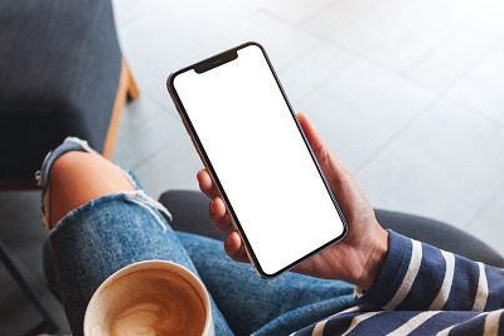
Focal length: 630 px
- Work out how far the coffee at (150, 322) is from pixel (96, 266).
- 3.0 inches
- I want to know how far pixel (129, 217) is from the smartphone at (258, 156).
- Close to 4.5 inches.
- Which sits closer to the camera, pixel (129, 217) or the coffee at (150, 322), in this frame?
- The coffee at (150, 322) is the nearer one.
- Based on this photo, what's the distance between pixel (299, 244) and pixel (465, 295)?
- Roughly 4.8 inches in a straight line.
- From the camera's point of view, is the smartphone at (258, 156) more than 30 inches away?
- no
